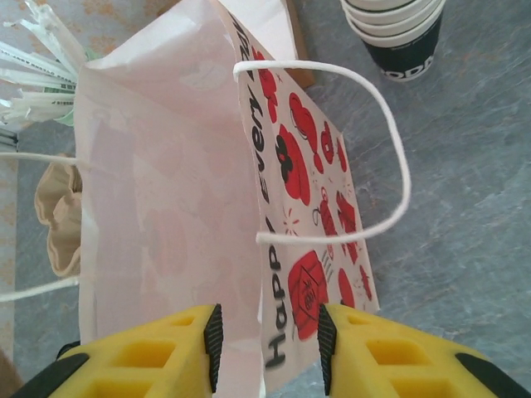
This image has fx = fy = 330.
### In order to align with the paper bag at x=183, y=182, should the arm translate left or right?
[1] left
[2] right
1

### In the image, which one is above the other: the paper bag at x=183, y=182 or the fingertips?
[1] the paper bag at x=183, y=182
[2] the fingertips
1

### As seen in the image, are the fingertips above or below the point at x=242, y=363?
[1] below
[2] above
2

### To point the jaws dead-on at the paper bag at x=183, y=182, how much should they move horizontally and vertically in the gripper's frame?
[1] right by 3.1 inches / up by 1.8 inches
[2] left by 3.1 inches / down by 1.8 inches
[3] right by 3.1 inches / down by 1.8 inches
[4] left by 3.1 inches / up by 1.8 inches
2

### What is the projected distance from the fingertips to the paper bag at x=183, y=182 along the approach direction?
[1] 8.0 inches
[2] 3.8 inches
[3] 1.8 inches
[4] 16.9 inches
1

